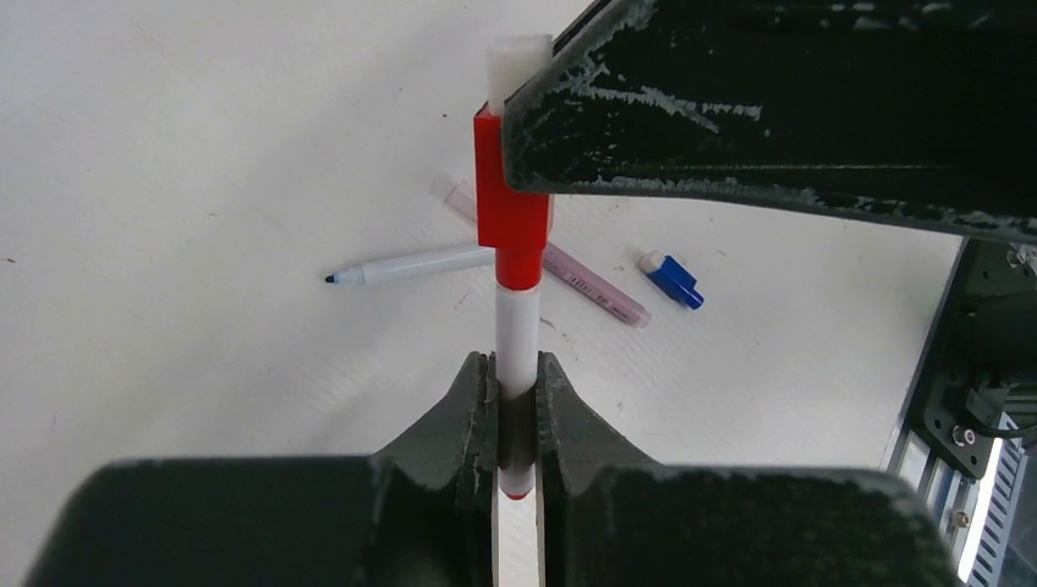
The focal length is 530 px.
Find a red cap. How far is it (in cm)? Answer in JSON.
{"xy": [512, 213], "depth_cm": 9.0}
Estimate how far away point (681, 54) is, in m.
0.070
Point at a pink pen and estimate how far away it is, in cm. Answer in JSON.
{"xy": [451, 190], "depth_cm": 26.0}
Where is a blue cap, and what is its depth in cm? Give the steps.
Position in the image: (671, 278)
Edges: (645, 255), (701, 304)
Apparent span = √((701 − 645)² + (304 − 255)²) = 74 px
Actual span ≈ 4.1 cm
Depth = focal length × actual span / apparent span = 530 × 4.1 / 74 = 29.4 cm
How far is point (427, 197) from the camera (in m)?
0.255
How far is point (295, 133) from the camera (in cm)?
23.7
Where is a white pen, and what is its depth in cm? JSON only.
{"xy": [422, 263], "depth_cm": 24.5}
